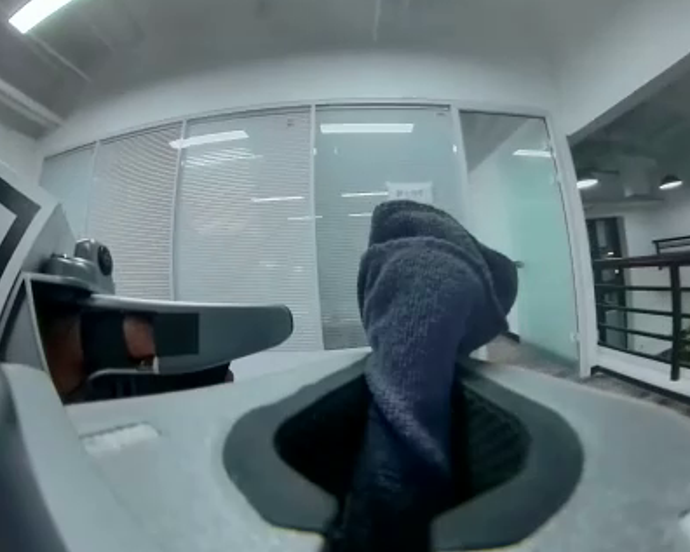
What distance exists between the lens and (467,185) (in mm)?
1841

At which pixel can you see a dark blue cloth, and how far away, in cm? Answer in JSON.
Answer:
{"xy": [413, 359], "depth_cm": 8.3}

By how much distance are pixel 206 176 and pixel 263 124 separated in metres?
0.631

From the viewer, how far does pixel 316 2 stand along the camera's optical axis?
6.190 feet

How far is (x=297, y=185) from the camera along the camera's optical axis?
6.340 ft

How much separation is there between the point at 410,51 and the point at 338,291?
88.11 inches

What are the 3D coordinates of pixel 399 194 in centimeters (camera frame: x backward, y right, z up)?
(-187.1, 39.9, 60.8)

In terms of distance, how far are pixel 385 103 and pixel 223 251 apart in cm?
174.0

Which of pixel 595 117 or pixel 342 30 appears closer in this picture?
pixel 595 117

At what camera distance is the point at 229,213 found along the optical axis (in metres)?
1.979

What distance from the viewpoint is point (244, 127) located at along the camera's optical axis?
1981 millimetres

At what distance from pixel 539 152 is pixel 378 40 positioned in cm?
192.9

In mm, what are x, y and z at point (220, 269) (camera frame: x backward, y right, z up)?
(-1977, -934, 32)

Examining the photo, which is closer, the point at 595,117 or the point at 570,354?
the point at 595,117

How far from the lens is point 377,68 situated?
1.873 m

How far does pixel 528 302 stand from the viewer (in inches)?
99.12

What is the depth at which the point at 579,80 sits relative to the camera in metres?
1.358
